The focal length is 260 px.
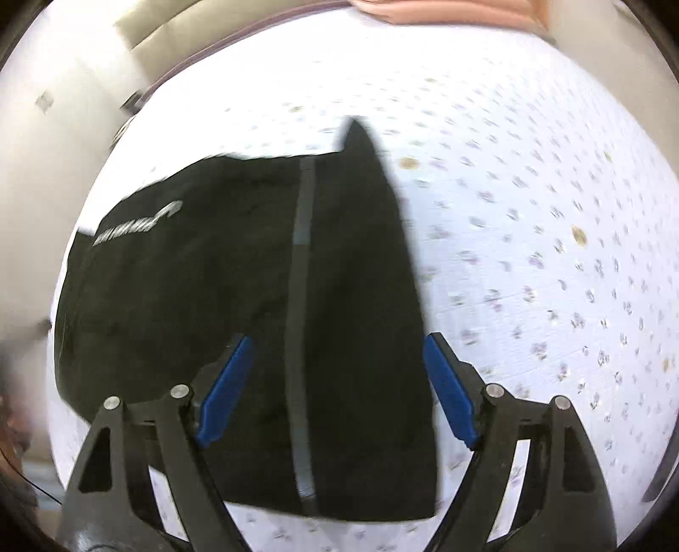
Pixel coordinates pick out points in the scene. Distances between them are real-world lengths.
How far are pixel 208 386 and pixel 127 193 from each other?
0.649m

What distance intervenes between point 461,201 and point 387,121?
0.186 meters

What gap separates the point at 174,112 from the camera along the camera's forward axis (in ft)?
1.916

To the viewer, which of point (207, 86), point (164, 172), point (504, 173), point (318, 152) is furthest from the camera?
point (207, 86)

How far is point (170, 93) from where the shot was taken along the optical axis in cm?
71.7

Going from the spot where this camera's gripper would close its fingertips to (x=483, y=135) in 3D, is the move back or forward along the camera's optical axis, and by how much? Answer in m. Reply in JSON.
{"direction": "forward", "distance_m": 0.148}

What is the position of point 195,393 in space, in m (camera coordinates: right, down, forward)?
(-0.044, 0.037, 0.067)

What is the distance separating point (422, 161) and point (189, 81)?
1.035 meters

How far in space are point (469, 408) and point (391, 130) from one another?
0.344 meters

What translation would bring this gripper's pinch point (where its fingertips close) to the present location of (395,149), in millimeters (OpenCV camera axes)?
(71, -187, 157)

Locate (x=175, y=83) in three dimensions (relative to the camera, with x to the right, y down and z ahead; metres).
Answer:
(-0.732, -0.871, 0.780)

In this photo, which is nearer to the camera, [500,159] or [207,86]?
[500,159]

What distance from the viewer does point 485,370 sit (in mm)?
153

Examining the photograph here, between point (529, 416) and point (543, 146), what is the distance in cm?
38.3

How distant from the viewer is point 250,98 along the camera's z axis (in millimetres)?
459

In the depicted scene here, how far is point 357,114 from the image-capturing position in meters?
0.345

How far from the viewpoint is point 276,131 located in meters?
0.375

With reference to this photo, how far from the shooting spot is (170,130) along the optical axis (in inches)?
20.64

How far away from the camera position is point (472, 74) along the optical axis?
0.346m

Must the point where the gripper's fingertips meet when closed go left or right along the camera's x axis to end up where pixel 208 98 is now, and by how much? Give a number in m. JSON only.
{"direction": "left", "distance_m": 0.353}

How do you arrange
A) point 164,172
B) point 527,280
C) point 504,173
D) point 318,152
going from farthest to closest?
point 164,172
point 318,152
point 504,173
point 527,280

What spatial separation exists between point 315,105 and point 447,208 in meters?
0.313

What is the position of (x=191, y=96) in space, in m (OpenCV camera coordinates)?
(-0.464, -0.568, 0.598)

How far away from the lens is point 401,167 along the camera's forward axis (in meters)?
0.259

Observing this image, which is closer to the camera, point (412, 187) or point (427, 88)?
point (412, 187)

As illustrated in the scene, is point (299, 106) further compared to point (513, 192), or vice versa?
point (299, 106)

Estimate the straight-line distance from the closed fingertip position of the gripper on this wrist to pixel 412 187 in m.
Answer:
0.179
